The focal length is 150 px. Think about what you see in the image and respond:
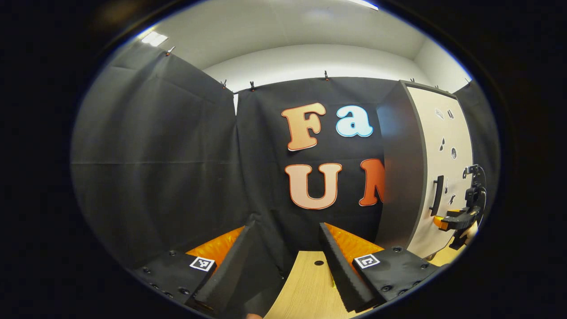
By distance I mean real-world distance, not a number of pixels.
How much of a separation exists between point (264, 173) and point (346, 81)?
920 millimetres

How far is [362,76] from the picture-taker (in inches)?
30.41

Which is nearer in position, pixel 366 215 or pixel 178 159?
pixel 178 159

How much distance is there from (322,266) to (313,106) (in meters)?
1.10

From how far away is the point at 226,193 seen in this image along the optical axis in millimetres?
698

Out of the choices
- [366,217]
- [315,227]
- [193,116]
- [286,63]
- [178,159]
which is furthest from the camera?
[286,63]

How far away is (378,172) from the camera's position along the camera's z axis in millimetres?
677

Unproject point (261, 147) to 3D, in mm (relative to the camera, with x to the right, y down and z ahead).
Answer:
(-142, -85, 910)

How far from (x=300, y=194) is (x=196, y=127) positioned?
0.71 metres

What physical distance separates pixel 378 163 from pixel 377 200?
0.785 feet

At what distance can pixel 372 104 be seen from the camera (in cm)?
72.6

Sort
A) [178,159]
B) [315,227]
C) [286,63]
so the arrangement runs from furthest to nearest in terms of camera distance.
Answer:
[286,63], [315,227], [178,159]

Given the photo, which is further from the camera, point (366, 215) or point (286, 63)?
point (286, 63)

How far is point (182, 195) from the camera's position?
0.44m

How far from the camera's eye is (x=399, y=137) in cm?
40.4

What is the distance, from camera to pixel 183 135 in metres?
0.49

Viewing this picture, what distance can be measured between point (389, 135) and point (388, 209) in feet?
1.28

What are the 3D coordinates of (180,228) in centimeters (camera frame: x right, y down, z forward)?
(-39.2, 29.9, 37.9)

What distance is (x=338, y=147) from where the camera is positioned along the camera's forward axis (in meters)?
0.78

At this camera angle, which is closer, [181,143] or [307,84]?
[181,143]

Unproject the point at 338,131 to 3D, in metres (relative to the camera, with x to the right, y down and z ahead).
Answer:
(0.323, -0.186, 0.785)

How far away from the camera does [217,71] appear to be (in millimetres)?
1785

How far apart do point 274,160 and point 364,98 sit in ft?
2.49
